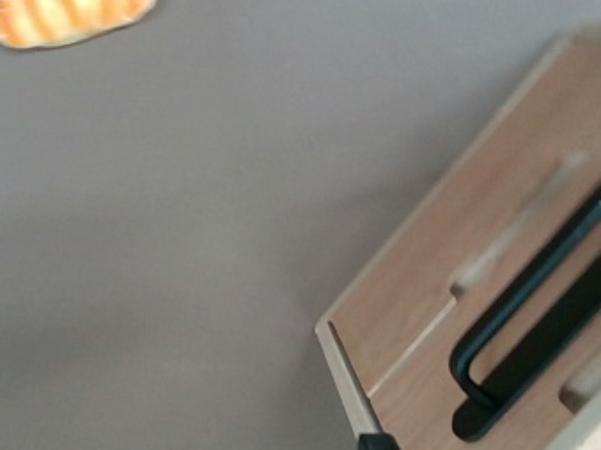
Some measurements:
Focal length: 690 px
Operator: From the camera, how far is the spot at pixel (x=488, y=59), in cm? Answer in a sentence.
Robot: The distance from the camera to the spot at pixel (x=488, y=59) is 59.2 centimeters.
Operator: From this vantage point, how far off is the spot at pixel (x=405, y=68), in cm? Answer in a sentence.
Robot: In this image, the depth of the spot at pixel (x=405, y=68) is roughly 58.5 centimeters.
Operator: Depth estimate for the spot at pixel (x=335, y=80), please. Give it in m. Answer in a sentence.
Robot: Along the camera's viewing axis, the spot at pixel (x=335, y=80) is 0.579 meters out.
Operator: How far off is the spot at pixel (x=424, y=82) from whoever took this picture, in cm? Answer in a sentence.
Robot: The z-distance from the camera to the spot at pixel (x=424, y=82) is 59.0 centimeters.
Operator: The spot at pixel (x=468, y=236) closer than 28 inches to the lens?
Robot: Yes.
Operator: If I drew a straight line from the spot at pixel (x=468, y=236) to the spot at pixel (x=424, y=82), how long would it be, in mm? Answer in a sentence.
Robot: The 3D distance between the spot at pixel (x=468, y=236) and the spot at pixel (x=424, y=82) comes to 154 millimeters.
